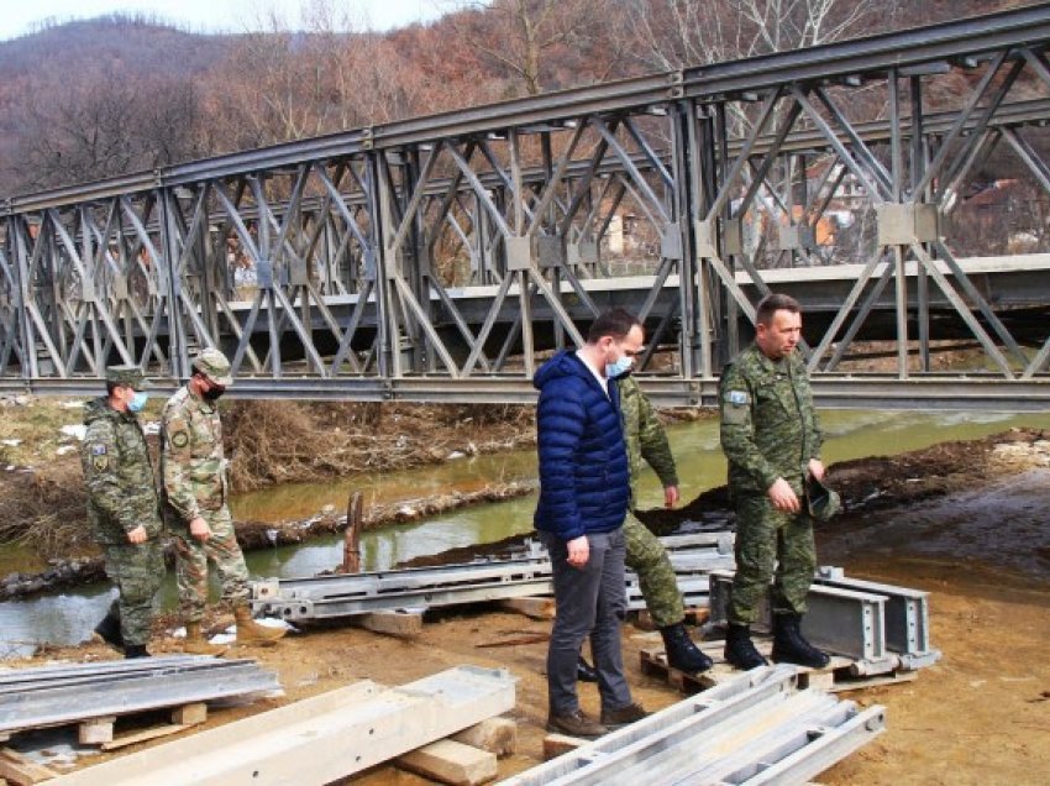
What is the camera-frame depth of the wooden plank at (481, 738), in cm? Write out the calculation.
Edge pixels: (452, 738), (516, 738)
Physical size parallel to the image plane ≈ 28.9 cm
Size in the image = 516 − 452 = 64 px
Focal length ≈ 1250 px
Distance = focal length × physical size ÷ size in the image = 1250 × 28.9 ÷ 64 = 564.5 cm
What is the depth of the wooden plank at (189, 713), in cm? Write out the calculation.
Edge pixels: (171, 717), (207, 712)
Physical size parallel to the image plane ≈ 18.4 cm
Size in the image = √((207 − 171)² + (717 − 712)²) = 36 px
Distance = focal length × physical size ÷ size in the image = 1250 × 18.4 ÷ 36 = 638.9 cm
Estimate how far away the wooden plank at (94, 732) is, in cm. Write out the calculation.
Edge pixels: (78, 730), (114, 730)
Physical size parallel to the image plane ≈ 17.2 cm
Size in the image = 114 − 78 = 36 px
Distance = focal length × physical size ÷ size in the image = 1250 × 17.2 ÷ 36 = 597.2 cm
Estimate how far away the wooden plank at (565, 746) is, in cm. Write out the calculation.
Edge pixels: (542, 757), (589, 741)
Physical size parallel to the image plane ≈ 21.8 cm
Size in the image = √((589 − 542)² + (757 − 741)²) = 50 px
Distance = focal length × physical size ÷ size in the image = 1250 × 21.8 ÷ 50 = 545.0 cm
